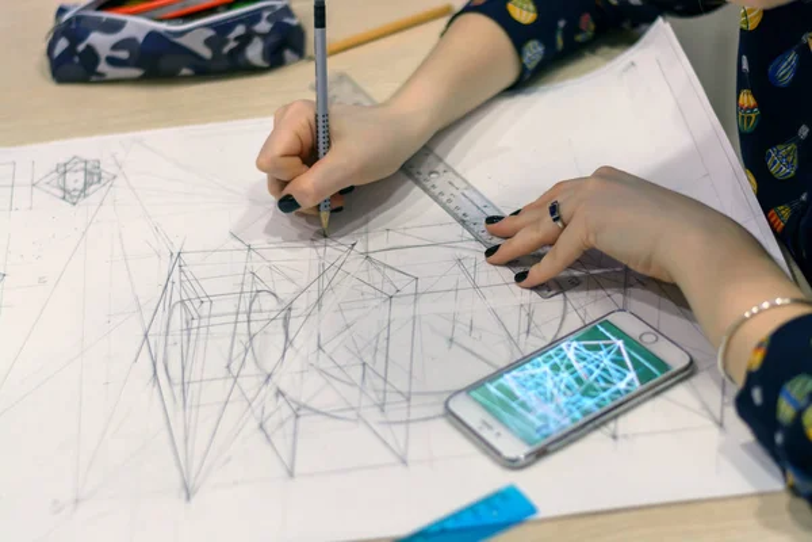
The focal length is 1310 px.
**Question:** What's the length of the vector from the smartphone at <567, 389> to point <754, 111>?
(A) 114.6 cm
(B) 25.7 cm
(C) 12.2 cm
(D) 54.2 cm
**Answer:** B

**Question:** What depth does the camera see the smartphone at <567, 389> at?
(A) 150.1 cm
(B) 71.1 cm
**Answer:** B

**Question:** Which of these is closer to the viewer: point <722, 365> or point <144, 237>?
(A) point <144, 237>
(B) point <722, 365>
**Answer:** B

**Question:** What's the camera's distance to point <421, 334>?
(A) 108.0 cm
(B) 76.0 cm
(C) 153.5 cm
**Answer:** B

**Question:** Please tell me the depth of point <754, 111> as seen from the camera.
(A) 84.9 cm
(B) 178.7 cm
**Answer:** A

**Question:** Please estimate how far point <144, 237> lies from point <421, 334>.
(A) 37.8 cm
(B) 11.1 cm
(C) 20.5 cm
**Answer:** C

